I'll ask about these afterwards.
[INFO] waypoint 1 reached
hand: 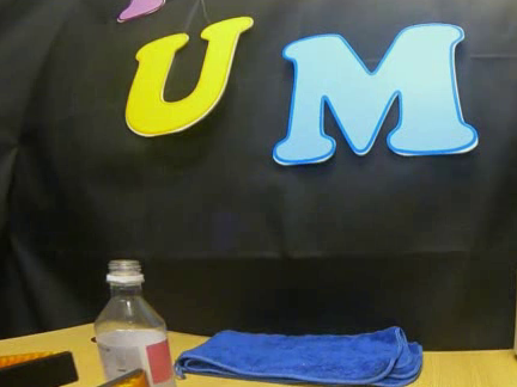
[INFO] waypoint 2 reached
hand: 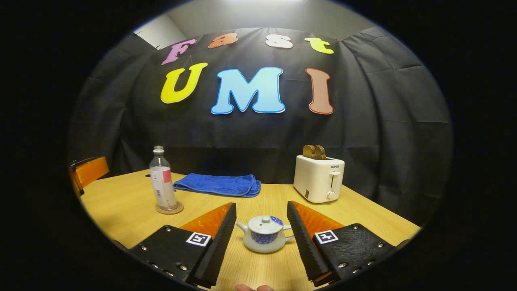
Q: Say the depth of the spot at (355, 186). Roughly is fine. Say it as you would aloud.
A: twenty-two inches
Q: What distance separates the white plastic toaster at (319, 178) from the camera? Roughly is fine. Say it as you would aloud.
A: fourteen inches
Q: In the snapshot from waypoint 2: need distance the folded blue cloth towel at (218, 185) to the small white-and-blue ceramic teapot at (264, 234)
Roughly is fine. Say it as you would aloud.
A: fifteen inches
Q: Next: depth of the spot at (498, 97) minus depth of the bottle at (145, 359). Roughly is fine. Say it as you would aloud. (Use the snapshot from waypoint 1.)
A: twelve inches
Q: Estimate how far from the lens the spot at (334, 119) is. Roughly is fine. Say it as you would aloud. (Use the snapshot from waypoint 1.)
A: twenty-seven inches
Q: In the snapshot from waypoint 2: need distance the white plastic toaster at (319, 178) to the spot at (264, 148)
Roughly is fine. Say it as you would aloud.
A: twelve inches
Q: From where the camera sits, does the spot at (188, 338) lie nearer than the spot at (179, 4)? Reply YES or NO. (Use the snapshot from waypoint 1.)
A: YES
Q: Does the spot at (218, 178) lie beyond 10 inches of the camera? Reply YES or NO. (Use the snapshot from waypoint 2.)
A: YES
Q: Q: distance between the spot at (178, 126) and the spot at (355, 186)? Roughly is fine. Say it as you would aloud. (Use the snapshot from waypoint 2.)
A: forty-three inches
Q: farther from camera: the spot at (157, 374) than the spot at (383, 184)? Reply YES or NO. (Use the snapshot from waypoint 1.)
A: NO
